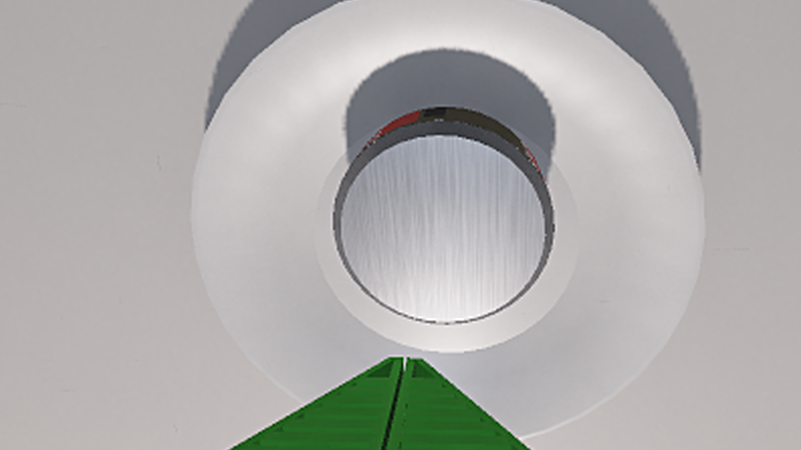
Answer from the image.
Q1. From the wrist camera view, how far is the can from the fingertips? Reply in plain English.
A1. Around 8.1 centimeters, I'd say.

Q2. What is the projected distance from the fingertips to the plate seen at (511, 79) along the approach direction? Reply in plain English.
A2. Something like 10.8 centimeters.

Q3. Is pixel (184, 109) at a distance of less than 40 centimeters from the tips of the gripper fingers?
A3. yes

